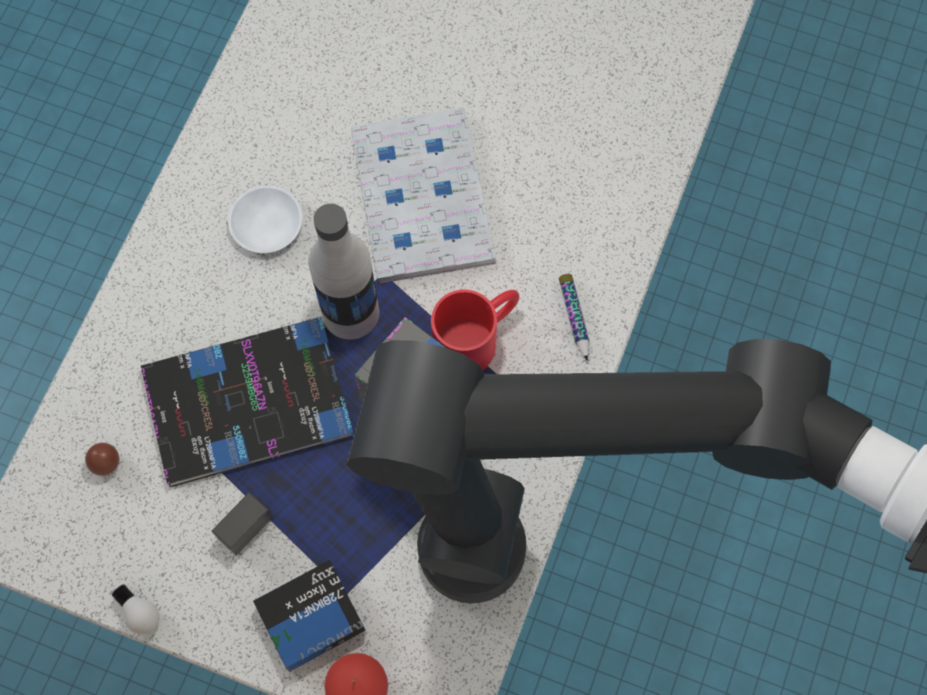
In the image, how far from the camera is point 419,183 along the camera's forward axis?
4.945 feet

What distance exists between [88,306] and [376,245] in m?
0.957

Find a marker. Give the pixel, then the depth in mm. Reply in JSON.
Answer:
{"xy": [575, 313], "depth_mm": 1455}

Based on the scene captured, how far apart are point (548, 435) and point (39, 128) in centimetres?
166.2

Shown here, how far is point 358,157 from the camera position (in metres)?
1.518

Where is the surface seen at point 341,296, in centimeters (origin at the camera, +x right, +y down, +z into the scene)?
(-11.8, -4.9, 135.2)

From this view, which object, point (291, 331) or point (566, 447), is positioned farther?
point (291, 331)

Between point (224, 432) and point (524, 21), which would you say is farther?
point (524, 21)

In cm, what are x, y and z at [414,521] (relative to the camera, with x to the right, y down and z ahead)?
(-4.9, 17.4, 139.4)

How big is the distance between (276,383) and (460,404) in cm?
49.2

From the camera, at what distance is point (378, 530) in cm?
139.1

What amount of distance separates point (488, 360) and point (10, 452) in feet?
3.523

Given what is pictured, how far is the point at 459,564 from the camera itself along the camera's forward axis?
4.060ft

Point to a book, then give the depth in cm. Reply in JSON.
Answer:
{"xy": [422, 195], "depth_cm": 150.2}

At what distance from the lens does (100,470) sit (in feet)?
4.553

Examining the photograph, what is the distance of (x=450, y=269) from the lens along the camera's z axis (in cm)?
148.7

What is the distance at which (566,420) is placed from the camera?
1006 millimetres

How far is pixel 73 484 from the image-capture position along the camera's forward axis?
1409mm

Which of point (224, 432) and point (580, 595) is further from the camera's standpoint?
point (580, 595)
